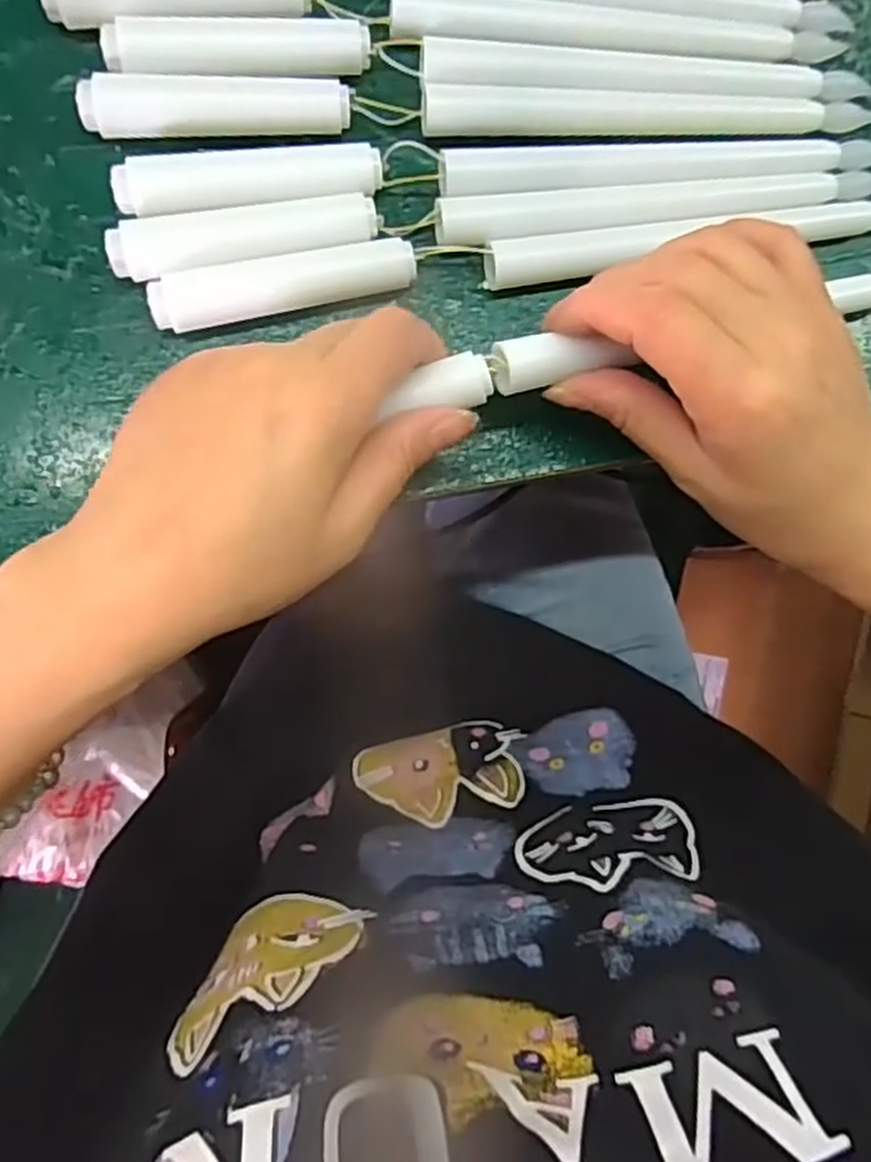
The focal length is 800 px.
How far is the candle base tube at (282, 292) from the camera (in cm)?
27.1
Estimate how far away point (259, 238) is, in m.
0.260
